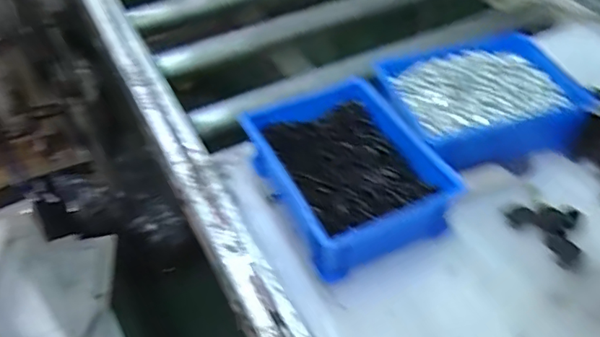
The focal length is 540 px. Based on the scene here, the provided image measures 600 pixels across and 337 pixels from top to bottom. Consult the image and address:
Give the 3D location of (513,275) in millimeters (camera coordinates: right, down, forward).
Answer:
(194, 97, 487)

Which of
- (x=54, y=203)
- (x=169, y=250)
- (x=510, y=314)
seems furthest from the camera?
(x=169, y=250)

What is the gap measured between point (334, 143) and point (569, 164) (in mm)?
251

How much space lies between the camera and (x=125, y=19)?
85.7cm

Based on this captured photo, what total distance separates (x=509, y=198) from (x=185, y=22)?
0.628 metres

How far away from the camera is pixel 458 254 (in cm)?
50.4

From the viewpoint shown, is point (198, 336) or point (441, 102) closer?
point (441, 102)

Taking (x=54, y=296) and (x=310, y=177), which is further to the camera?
(x=54, y=296)

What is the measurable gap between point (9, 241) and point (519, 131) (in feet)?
3.297

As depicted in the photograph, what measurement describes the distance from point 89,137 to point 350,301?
89.8 cm

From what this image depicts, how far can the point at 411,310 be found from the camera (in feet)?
1.544

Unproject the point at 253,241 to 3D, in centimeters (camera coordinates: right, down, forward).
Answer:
(-4.7, 7.3, 53.2)

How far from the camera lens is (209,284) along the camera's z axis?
1.393m

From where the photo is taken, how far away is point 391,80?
24.07 inches

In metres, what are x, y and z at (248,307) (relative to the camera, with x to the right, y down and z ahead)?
(-0.046, 0.125, 0.477)

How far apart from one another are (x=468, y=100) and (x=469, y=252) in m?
0.177

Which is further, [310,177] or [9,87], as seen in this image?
[9,87]

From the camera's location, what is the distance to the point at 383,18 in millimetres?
910

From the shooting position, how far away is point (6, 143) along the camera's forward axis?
115.7 cm

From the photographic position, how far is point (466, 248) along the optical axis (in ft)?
1.668

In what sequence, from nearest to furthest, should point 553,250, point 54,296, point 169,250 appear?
1. point 553,250
2. point 54,296
3. point 169,250

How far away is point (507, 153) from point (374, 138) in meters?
0.142

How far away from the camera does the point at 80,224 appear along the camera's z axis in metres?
1.284
